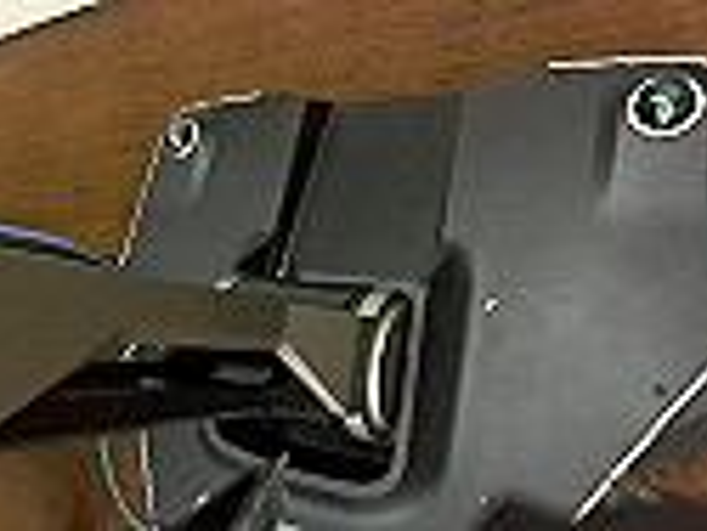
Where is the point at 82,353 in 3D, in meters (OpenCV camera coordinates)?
(-0.102, 0.033, 0.195)

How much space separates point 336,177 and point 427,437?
1.010 feet

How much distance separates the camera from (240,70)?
78.8 centimetres

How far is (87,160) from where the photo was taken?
96.9 cm

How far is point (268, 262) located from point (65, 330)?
370mm

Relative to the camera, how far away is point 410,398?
1.323 ft

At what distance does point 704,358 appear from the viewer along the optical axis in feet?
1.170

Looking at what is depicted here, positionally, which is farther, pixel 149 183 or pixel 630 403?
pixel 149 183

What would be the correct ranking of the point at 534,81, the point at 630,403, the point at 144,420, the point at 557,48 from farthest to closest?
the point at 557,48 > the point at 534,81 > the point at 630,403 > the point at 144,420

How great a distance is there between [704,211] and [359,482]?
34.1cm

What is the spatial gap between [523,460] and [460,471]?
1.93 inches

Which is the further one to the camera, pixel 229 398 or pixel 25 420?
pixel 229 398

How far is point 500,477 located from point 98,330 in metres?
0.314

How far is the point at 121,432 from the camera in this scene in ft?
0.777

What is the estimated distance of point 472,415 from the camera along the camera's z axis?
0.409 meters

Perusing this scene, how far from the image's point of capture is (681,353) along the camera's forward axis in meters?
0.364

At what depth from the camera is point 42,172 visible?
100.0cm

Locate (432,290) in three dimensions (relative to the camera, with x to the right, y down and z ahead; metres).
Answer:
(0.070, 0.022, 0.445)

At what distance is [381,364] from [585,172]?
238 millimetres

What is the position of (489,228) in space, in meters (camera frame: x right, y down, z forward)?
(0.120, -0.033, 0.449)

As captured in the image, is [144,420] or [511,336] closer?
[144,420]

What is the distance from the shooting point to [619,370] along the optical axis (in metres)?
0.378

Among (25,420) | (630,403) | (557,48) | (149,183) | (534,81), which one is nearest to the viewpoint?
(25,420)
